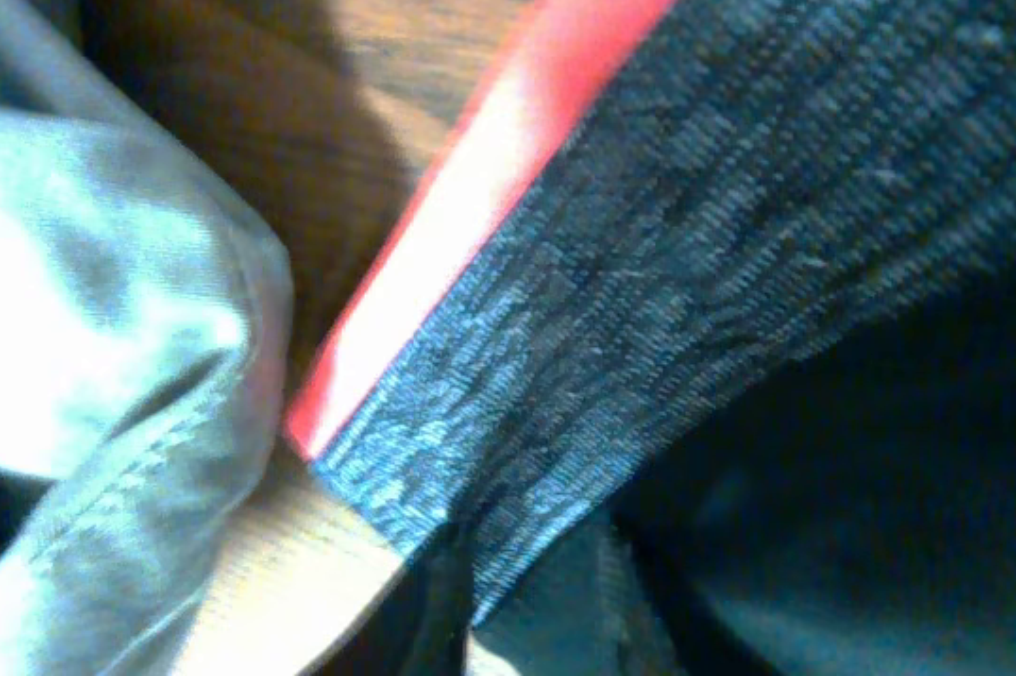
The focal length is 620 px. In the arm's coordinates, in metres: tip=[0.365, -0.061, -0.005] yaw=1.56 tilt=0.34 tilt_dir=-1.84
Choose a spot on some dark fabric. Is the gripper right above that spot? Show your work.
Dark fabric: at (846, 155)
Going straight down, the gripper lands at: (531, 553)
Error right in the image ≈ 0.033 m
Error up in the image ≈ 0.060 m
Image right, in the arm's axes = (cos(yaw), sin(yaw)) = (cos(1.56), sin(1.56)) = (0.011, 1.000)
Image up, in the arm's axes = (-sin(yaw), cos(yaw)) = (-1.000, 0.011)
Move = error right * image right + error up * image up = 0.033 * (0.011, 1.000) + 0.060 * (-1.000, 0.011) = (-0.060, 0.034) m
Target = tip + move = (0.365, -0.061) + (-0.060, 0.034) = (0.305, -0.027) m
Length of the move = sqrt((-0.060)^2 + 0.034^2) = 0.069 m
Lined up (within 0.02 m)? 0.069 >= 0.02, so no
